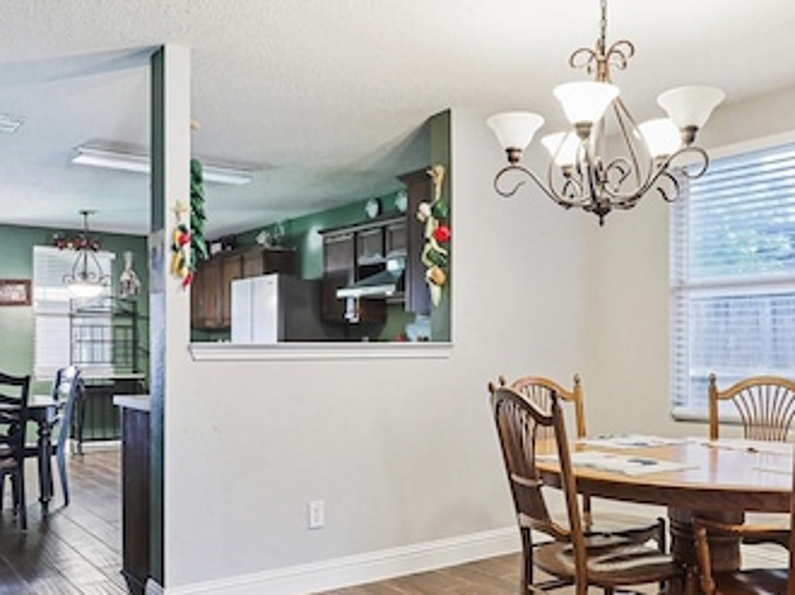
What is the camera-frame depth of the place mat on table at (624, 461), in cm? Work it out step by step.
Opposite edges: (572, 457), (689, 467)
Actual size across the line of sight ≈ 38.4 cm
Size in the image = √((689 − 572)² + (467 − 457)²) = 117 px
Focal length ≈ 790 px
Distance = focal length × actual size ÷ size in the image = 790 × 38.4 ÷ 117 = 259.3 cm
